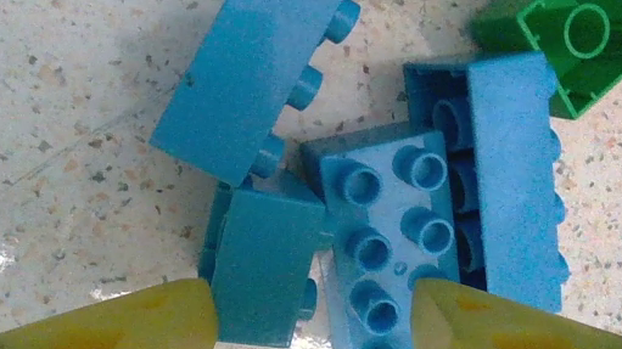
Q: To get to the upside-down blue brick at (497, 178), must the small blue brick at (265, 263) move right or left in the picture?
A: right
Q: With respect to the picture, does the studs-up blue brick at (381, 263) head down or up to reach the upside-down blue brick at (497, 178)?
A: up
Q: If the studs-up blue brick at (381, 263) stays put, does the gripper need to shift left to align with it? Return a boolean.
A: false
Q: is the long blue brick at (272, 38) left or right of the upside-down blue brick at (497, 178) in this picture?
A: left
